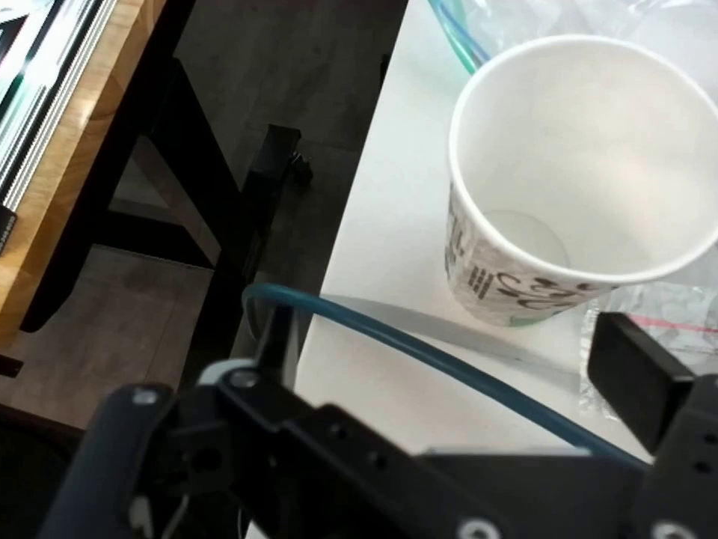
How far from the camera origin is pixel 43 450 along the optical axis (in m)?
1.02

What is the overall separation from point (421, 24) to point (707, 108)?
19.6 centimetres

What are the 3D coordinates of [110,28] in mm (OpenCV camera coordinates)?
(-218, -211, 474)

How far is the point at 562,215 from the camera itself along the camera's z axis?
27.1 cm

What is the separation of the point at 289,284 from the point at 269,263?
0.07m

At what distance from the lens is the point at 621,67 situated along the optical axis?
0.631ft

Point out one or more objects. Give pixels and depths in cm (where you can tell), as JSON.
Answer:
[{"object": "upright cup", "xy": [586, 175], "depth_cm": 23.9}, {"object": "cable", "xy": [448, 366]}]

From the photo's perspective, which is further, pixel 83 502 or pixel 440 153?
pixel 440 153

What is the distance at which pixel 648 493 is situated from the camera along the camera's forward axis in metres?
0.08

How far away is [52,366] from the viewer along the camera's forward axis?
113.0cm

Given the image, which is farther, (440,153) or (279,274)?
(279,274)

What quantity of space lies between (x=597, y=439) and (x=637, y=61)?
141 mm

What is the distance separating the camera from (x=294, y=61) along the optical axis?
4.594ft

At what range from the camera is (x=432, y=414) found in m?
0.26

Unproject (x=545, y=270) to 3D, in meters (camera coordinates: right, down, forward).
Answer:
(0.055, 0.000, 0.163)

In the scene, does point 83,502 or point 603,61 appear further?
point 603,61

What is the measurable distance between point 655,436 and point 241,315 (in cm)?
95.2

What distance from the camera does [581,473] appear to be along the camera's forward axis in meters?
0.09
